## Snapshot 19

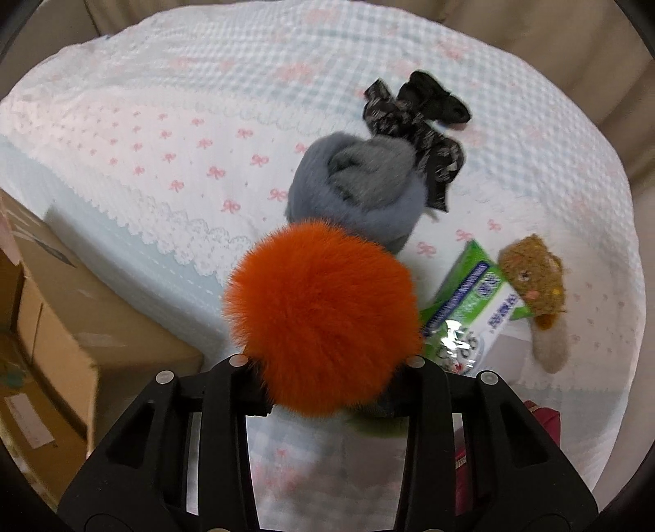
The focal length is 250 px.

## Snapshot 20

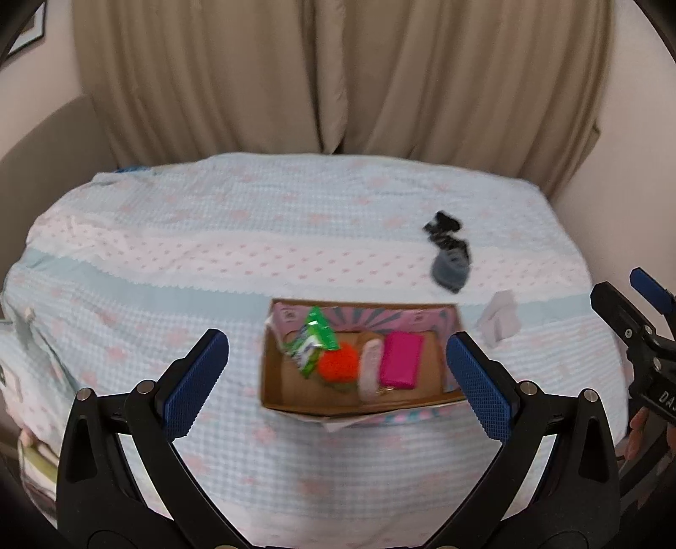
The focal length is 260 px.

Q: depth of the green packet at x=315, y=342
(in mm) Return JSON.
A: {"result_mm": 374}
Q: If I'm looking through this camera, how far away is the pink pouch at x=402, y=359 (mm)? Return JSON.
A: {"result_mm": 406}
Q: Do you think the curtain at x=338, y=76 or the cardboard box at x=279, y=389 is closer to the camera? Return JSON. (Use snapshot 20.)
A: {"result": "cardboard box"}
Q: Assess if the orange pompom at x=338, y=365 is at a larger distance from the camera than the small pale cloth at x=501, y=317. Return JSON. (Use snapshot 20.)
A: {"result": false}
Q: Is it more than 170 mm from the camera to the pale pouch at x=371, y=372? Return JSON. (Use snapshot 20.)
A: {"result": true}
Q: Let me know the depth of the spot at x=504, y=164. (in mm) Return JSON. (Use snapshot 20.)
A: {"result_mm": 891}
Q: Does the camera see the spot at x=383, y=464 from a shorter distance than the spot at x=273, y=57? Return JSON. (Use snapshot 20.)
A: {"result": true}
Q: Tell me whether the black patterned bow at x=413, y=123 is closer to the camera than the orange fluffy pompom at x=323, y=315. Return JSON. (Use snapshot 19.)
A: {"result": false}
